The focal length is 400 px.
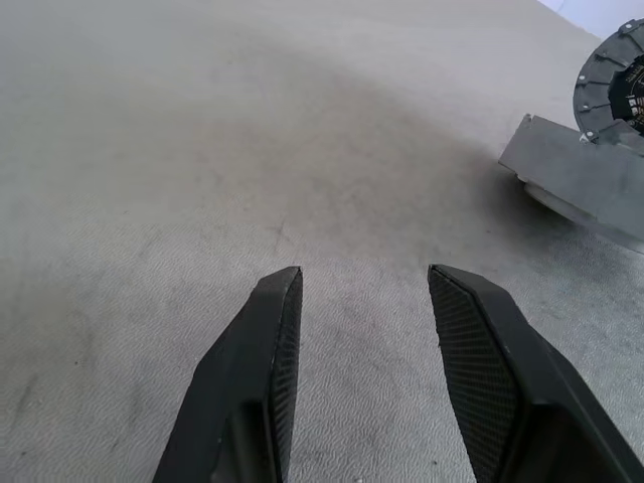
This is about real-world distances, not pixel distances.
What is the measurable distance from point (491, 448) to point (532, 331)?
21 mm

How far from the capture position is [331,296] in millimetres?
140

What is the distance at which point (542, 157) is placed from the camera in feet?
0.545

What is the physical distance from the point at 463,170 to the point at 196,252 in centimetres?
14.8

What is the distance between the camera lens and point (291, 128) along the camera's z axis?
0.663 feet

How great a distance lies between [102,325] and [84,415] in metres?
0.026

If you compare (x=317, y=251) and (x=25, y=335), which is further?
(x=317, y=251)

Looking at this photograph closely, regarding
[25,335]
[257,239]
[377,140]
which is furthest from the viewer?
[377,140]

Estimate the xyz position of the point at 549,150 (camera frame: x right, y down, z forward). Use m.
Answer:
(0.097, -0.040, 0.164)

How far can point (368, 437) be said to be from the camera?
0.110m

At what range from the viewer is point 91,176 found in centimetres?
15.2

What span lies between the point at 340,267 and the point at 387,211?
43 mm

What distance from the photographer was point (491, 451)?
0.067 metres

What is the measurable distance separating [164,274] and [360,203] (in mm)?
89

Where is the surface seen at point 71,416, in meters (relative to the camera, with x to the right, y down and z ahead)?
(-0.063, 0.044, 0.100)

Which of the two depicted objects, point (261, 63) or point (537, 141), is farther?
point (261, 63)

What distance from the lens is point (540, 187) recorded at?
6.54 inches

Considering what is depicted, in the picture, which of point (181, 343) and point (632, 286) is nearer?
point (181, 343)

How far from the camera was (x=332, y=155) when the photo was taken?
196 millimetres

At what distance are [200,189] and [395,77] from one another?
17.2 centimetres

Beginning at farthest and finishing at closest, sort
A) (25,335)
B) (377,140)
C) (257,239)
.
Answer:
(377,140) > (257,239) > (25,335)

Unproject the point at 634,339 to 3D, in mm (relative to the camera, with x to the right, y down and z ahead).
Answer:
(132, 39, 163)

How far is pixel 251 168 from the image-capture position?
176mm
